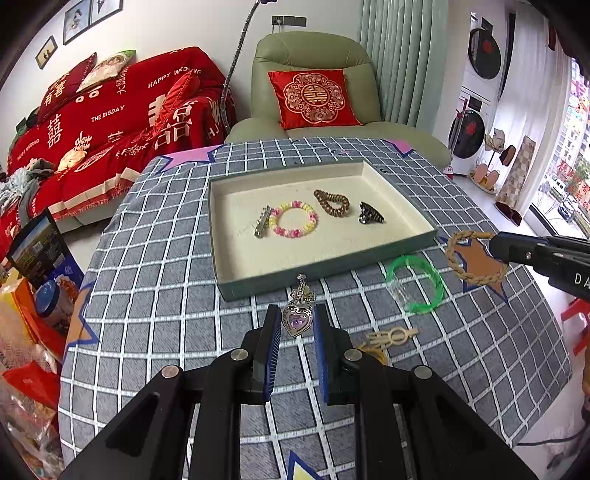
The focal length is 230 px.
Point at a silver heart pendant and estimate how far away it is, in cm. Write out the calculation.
Location: (295, 317)
Endpoints: (297, 306), (297, 336)
Size in pixels = 336 - 306 = 30 px
True size ~ 1.8 cm
Depth = focal length * true size / size in pixels = 230 * 1.8 / 30 = 13.8 cm
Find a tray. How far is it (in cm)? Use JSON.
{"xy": [249, 265], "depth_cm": 25.9}
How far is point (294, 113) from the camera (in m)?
0.94
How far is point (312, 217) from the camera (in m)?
0.31
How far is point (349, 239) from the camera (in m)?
0.29
